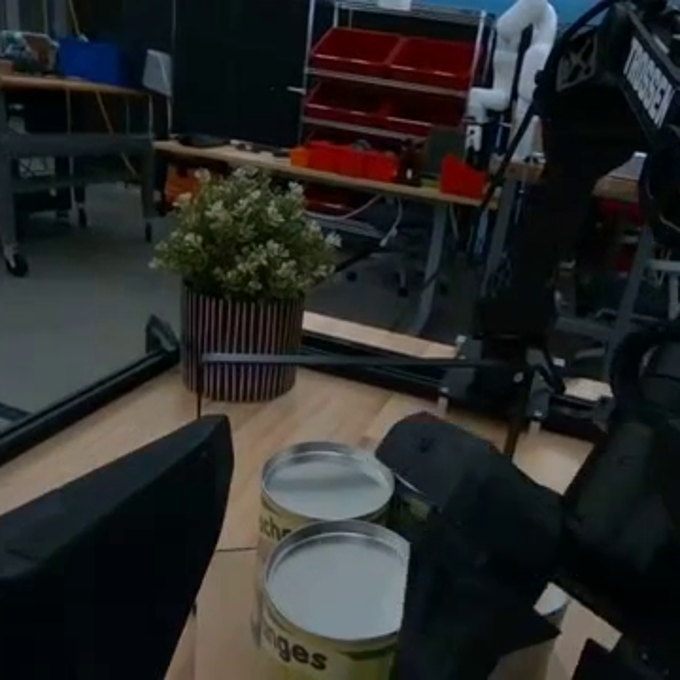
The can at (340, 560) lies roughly 17.3 centimetres from the fingertips.
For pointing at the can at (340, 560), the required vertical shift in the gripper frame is down.
